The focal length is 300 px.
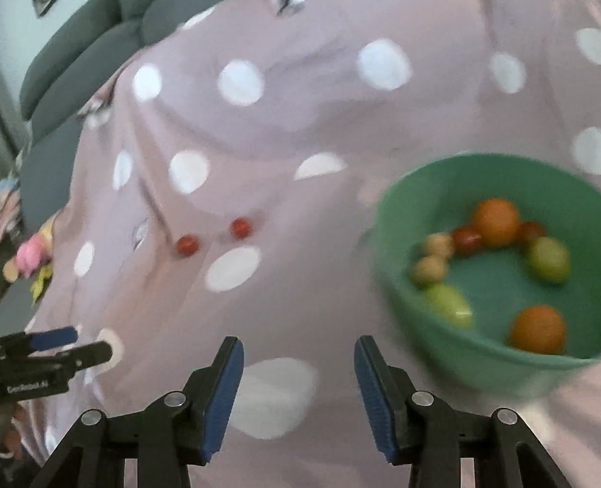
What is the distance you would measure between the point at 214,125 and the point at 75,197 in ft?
1.13

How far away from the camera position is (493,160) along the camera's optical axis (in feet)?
0.71

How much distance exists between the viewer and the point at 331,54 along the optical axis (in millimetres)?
335

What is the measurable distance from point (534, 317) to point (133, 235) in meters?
0.49

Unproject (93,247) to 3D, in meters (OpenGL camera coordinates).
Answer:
(-0.386, 0.000, -0.455)

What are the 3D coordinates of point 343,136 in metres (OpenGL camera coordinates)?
(0.059, 0.150, -0.391)

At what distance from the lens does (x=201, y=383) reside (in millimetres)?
82

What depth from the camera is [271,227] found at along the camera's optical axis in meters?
0.36

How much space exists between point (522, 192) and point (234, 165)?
1.218 feet

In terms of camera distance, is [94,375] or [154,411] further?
[94,375]

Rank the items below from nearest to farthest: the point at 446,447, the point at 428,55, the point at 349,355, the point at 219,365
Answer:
the point at 446,447, the point at 219,365, the point at 349,355, the point at 428,55

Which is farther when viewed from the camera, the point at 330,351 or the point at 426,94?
the point at 426,94

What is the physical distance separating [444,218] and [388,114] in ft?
0.63

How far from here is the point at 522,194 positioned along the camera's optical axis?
0.21 metres

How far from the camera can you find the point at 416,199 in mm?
229

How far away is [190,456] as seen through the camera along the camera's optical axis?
57 mm

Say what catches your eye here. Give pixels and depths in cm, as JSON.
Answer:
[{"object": "green plastic bowl", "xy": [514, 360], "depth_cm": 8.8}]

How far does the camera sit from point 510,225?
0.674ft
